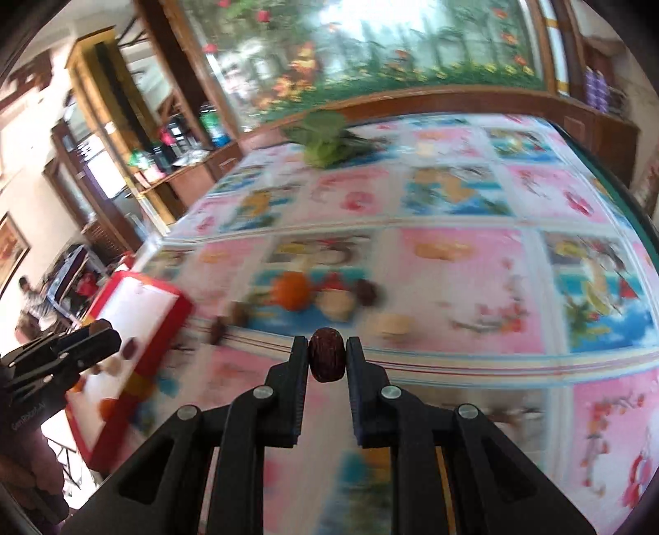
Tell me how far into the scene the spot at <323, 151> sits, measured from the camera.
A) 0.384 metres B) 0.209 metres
A) 0.384 metres
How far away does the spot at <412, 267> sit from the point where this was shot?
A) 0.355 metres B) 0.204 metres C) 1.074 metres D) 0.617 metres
B) 0.204 metres
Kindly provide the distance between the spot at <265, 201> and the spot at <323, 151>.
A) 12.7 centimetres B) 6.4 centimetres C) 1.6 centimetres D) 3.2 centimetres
A) 12.7 centimetres
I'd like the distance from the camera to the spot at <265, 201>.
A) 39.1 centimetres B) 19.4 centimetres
A) 39.1 centimetres
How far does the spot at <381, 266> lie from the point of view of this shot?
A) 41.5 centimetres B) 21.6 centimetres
B) 21.6 centimetres
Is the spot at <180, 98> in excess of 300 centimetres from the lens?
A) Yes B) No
B) No
